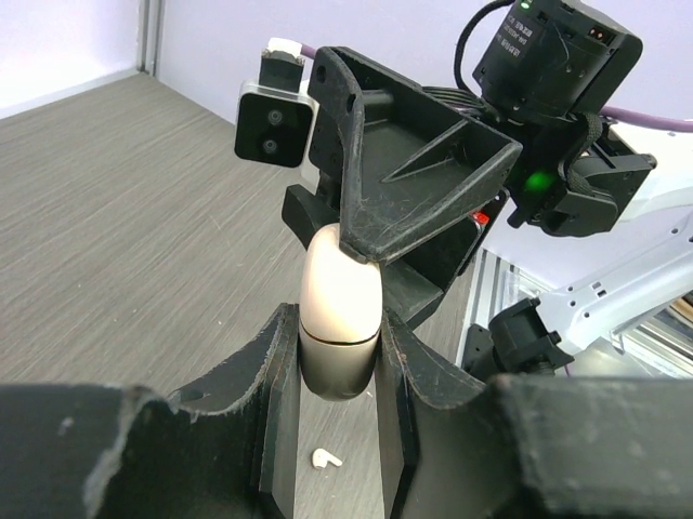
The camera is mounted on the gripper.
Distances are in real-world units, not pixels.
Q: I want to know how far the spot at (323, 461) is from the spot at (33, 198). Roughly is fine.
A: Straight line: 0.45 metres.
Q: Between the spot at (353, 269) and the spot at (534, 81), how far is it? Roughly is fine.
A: approx 0.16 metres
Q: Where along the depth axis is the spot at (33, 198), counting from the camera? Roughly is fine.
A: 0.50 metres, roughly.
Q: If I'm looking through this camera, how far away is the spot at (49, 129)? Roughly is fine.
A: Approximately 0.59 metres.
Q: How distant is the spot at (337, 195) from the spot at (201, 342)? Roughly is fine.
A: About 0.31 metres, straight-line.
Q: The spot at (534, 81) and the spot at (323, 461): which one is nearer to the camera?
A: That would be the spot at (534, 81).
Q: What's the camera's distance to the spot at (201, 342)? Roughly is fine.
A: That's 0.46 metres.
